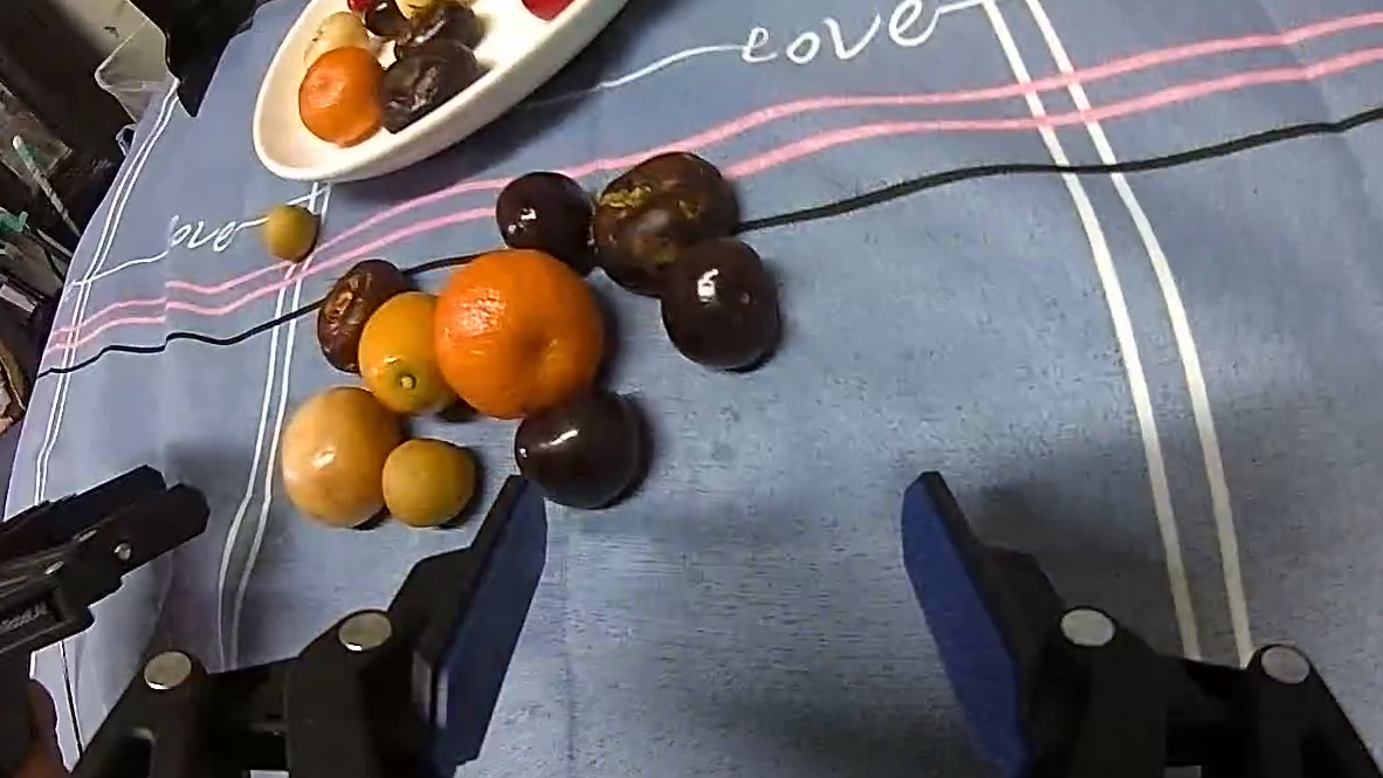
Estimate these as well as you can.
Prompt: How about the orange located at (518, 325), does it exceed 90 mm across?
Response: nope

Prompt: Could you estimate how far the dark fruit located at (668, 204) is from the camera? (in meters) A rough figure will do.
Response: 0.19 m from the camera.

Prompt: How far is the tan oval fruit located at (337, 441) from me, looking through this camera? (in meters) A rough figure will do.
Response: Somewhere near 0.19 m.

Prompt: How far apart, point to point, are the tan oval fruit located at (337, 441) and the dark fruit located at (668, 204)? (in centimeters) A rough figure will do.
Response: Looks like 12 cm.

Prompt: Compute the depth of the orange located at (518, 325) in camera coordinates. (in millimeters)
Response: It's about 175 mm away.

